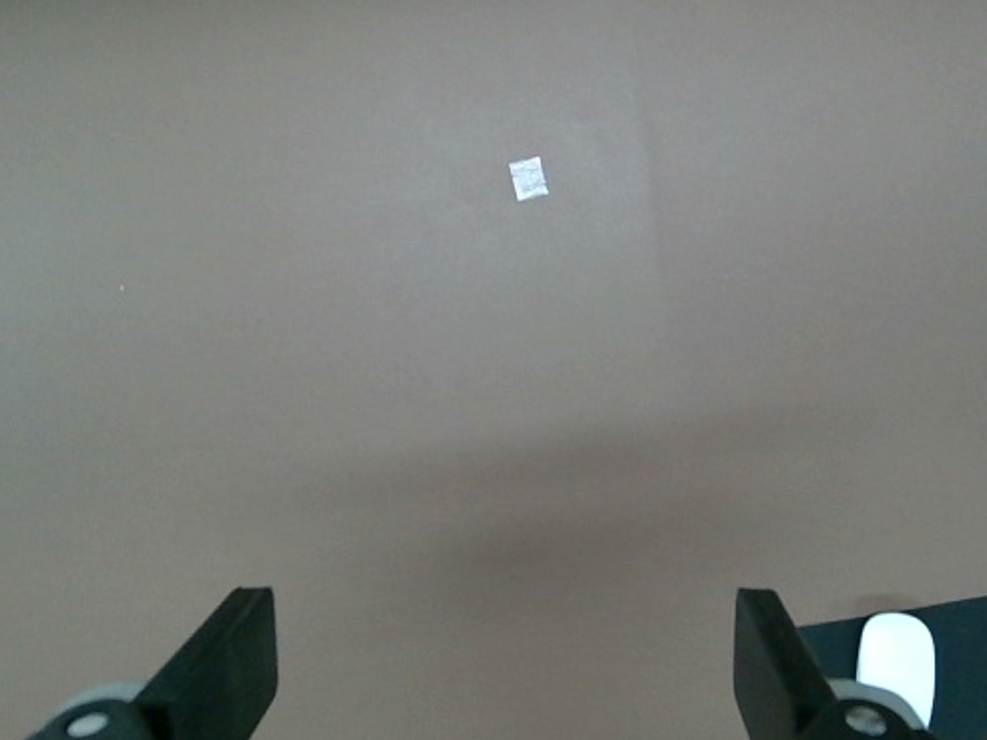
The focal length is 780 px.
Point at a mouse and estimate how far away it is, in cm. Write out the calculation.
Pixel: (893, 666)
Edge pixels: (856, 662), (934, 671)
Span in the image = sqrt((934 - 856)^2 + (671 - 662)^2) = 79 px
Real span: about 6.1 cm
Distance = focal length * real span / span in the image = 780 * 6.1 / 79 = 60.2 cm
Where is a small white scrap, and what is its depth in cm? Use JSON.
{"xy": [529, 177], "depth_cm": 59.9}
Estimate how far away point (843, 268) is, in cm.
60.1
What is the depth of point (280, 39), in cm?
59.3
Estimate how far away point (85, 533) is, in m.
0.612
